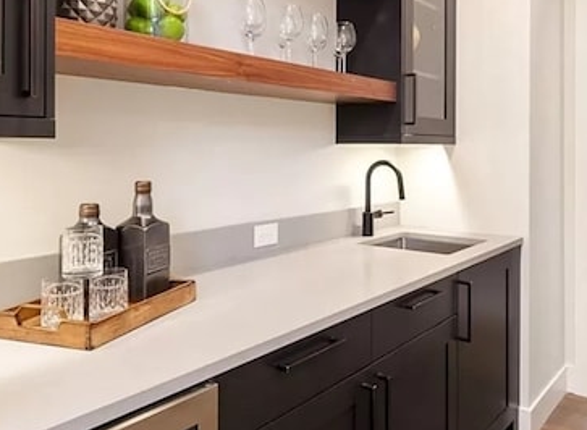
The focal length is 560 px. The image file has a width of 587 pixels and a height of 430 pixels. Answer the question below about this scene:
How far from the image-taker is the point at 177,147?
179cm

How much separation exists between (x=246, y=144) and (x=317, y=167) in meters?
0.45

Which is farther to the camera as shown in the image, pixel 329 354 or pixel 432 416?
pixel 432 416

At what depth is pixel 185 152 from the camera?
1813mm

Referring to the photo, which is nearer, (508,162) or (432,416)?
(432,416)

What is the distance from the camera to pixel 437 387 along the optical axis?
1.90m

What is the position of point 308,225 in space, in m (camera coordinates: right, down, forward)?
(0.06, 0.04, 2.34)

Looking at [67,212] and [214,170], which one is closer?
[67,212]

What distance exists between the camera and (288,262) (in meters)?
2.02

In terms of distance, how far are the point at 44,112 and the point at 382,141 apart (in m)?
1.50

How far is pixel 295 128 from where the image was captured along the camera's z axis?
2.25 m

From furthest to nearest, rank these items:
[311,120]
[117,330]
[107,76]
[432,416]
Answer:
1. [311,120]
2. [432,416]
3. [107,76]
4. [117,330]

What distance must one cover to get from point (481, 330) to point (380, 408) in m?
0.76

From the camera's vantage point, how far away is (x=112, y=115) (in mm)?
1602

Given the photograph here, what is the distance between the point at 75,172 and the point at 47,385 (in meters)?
0.70

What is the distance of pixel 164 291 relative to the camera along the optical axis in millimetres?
1446

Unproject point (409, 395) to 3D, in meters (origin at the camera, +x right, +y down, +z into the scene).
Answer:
(0.36, 0.54, 1.74)

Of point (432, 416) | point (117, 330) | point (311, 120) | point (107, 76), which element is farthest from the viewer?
point (311, 120)

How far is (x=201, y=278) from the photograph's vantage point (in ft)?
5.82

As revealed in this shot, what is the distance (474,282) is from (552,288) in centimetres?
101

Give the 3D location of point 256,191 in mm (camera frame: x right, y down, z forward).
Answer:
(-134, -92, 2084)

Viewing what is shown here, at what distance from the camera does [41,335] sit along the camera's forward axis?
120 centimetres

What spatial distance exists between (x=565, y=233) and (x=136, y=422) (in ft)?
8.76
